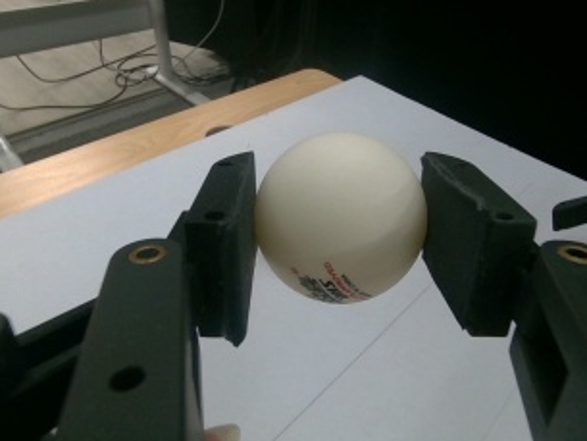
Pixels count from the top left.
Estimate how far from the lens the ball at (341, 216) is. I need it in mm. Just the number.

99

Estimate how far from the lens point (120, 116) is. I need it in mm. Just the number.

1838

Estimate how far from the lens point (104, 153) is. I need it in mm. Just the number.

497

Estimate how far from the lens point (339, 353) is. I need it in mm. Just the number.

298

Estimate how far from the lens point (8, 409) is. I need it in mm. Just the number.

62

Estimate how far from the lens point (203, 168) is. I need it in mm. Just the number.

450

